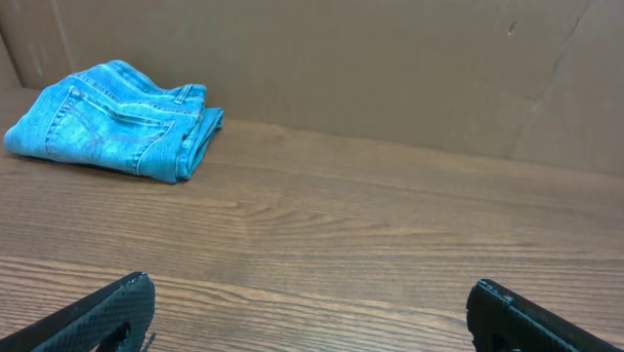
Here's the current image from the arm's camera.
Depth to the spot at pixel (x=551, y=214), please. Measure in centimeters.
Approximately 48.0cm.
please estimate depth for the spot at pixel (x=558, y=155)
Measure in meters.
Close to 0.624m.
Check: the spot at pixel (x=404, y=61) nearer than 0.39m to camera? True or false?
False
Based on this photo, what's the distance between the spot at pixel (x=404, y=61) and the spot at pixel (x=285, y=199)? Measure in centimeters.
Just about 31.2cm.
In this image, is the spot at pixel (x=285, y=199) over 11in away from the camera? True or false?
True
